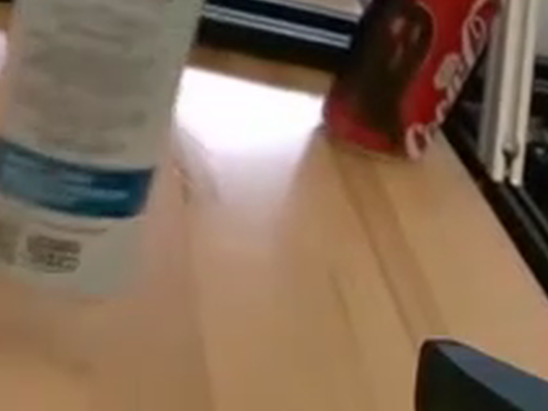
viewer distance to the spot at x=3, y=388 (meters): 0.276
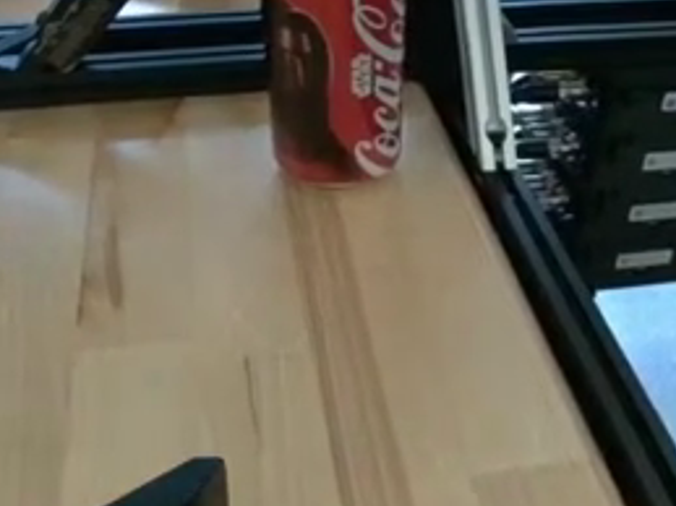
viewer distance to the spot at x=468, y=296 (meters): 0.370
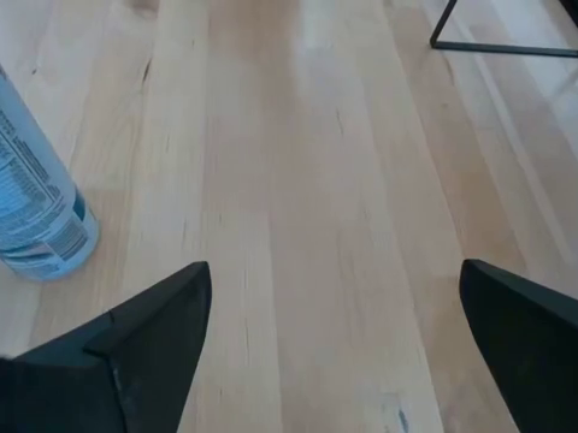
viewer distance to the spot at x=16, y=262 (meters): 0.214
